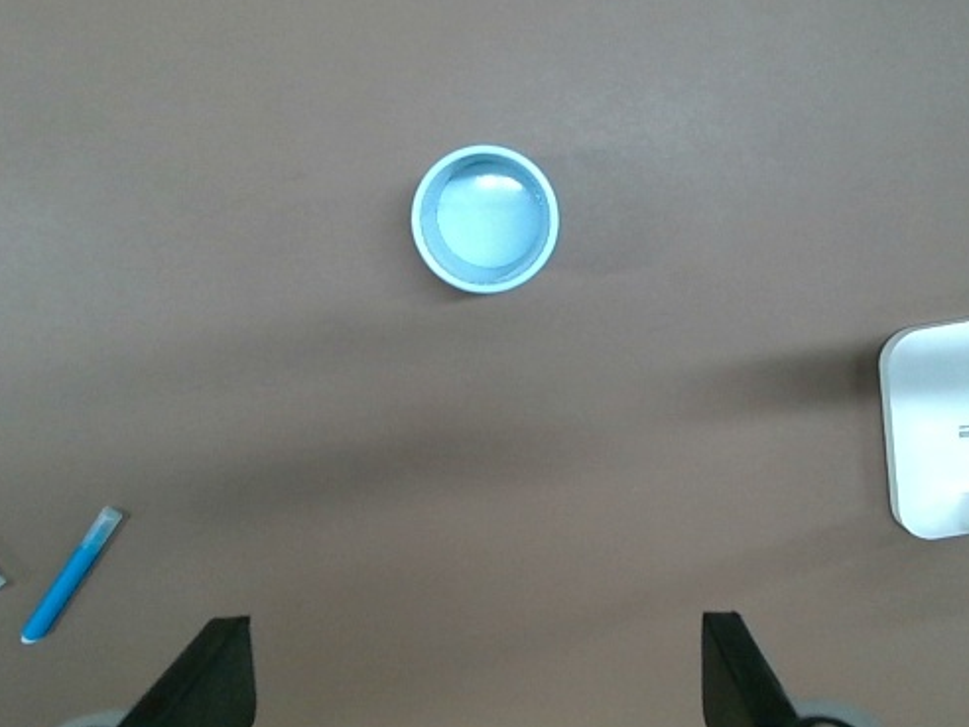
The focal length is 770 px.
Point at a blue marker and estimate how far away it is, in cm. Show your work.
Pixel: (87, 552)
Edges: (27, 642), (116, 510)
Size in pixels = √((116 − 27)² + (642 − 510)²) = 159 px
Real size ≈ 13.2 cm
Distance = focal length × real size ÷ size in pixels = 770 × 13.2 ÷ 159 = 63.9 cm
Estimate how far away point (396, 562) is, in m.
0.609
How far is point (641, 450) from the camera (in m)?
0.593
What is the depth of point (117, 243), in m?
0.564
